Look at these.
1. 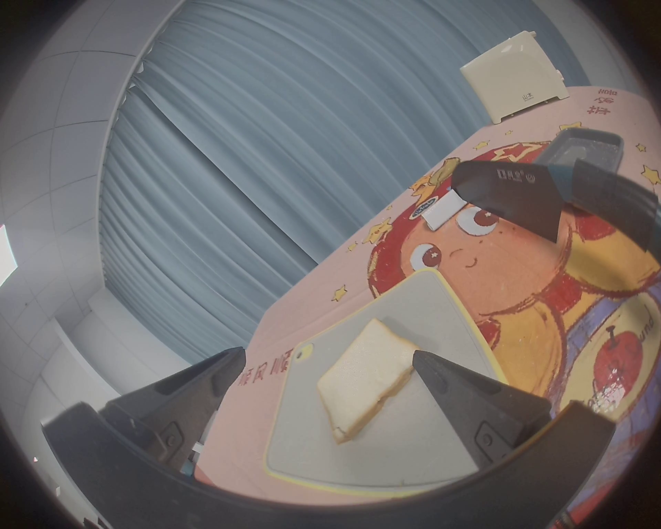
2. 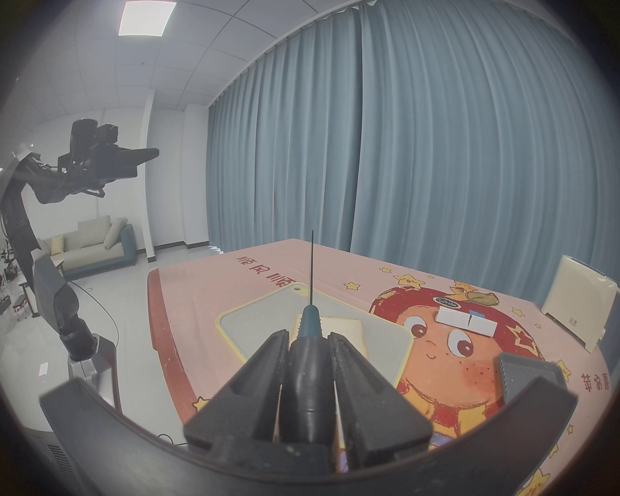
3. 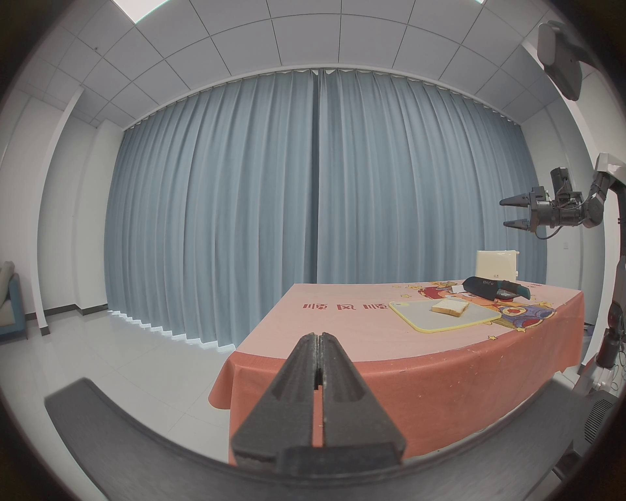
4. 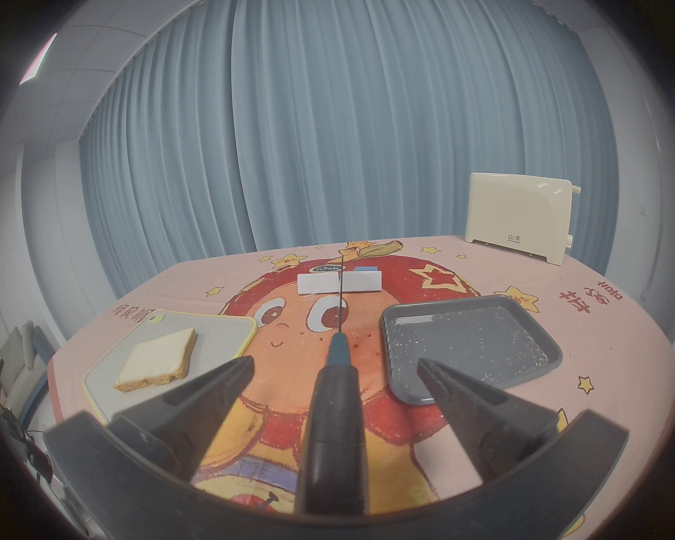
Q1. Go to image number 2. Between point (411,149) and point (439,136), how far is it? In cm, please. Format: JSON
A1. {"result_cm": 18}

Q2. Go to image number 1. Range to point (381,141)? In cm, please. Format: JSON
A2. {"result_cm": 76}

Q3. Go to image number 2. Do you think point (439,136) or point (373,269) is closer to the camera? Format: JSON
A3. {"result": "point (373,269)"}

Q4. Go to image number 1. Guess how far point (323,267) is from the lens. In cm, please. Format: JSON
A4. {"result_cm": 50}

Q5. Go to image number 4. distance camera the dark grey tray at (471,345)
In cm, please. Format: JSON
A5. {"result_cm": 13}

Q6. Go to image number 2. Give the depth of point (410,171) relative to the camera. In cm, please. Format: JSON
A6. {"result_cm": 85}

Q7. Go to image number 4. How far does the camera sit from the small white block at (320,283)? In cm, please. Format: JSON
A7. {"result_cm": 25}

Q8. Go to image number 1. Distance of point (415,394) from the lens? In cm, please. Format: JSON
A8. {"result_cm": 11}

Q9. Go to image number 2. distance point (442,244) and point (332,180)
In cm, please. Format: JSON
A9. {"result_cm": 81}

